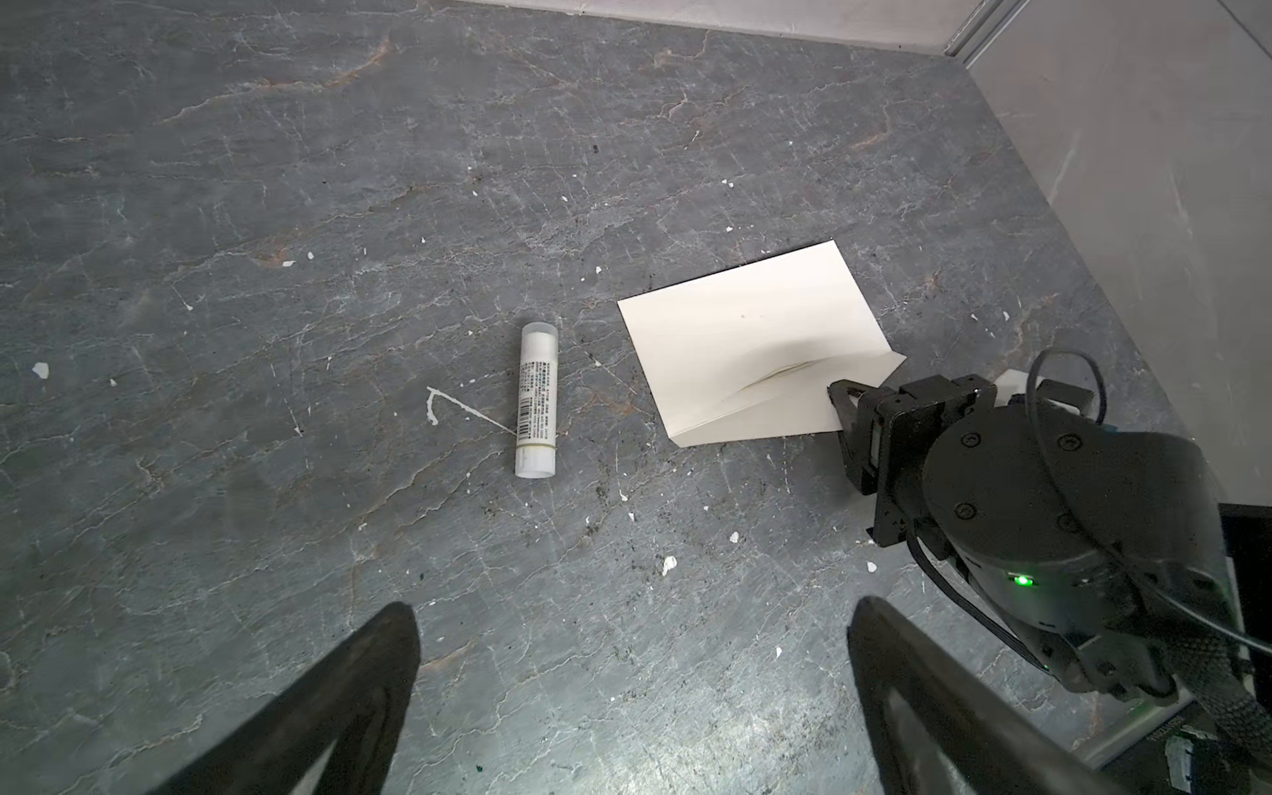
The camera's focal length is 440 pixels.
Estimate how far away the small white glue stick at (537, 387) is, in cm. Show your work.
True span ≈ 10.0 cm
Edges: (535, 478), (539, 322)
Span in pixels = sqrt((539 - 535)^2 + (478 - 322)^2) = 156 px
Depth = focal length * true span / span in pixels = 440 * 10.0 / 156 = 28.2 cm
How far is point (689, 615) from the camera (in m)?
0.290
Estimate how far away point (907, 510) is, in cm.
25.3
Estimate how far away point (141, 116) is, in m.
0.313
